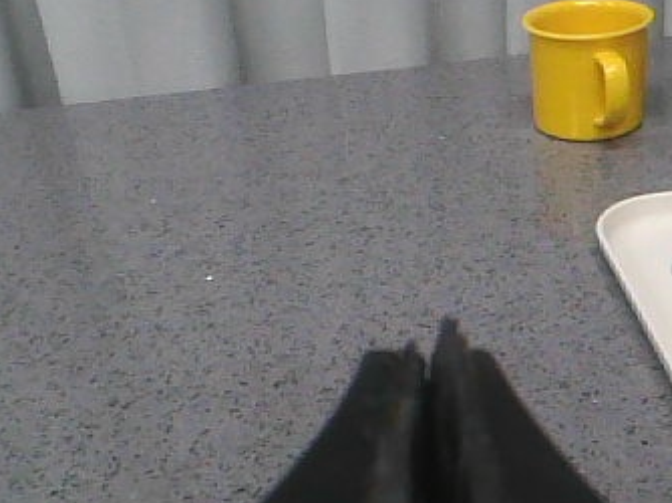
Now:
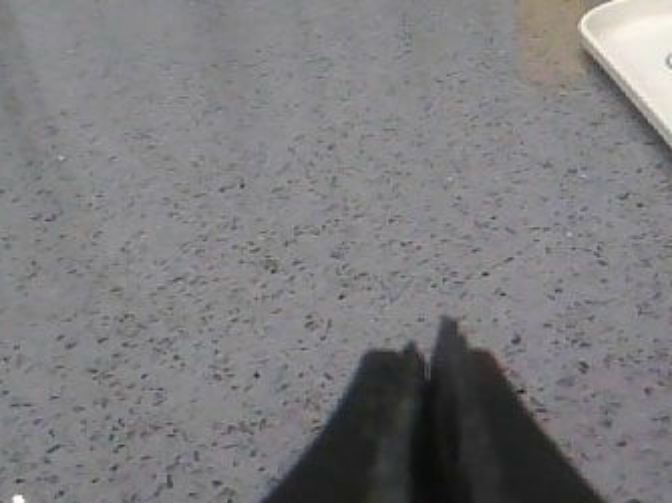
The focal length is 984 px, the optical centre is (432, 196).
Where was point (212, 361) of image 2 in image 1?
out of view
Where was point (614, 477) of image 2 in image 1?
out of view
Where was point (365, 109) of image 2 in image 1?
[401, 296]
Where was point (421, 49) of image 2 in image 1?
[452, 225]
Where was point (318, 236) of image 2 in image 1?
hidden
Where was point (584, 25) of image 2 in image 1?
[600, 225]
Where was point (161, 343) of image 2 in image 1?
out of view
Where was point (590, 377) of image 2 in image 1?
out of view
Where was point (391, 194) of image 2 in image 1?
hidden
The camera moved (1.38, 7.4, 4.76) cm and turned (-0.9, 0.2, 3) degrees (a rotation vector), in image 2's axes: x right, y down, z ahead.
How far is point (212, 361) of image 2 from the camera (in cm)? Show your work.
Same point in image 1: out of view, so can't triangulate
Depth by eye ≈ 25.7 cm
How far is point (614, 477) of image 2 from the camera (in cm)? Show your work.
Same point in image 1: out of view, so can't triangulate
Depth by eye ≈ 20.2 cm
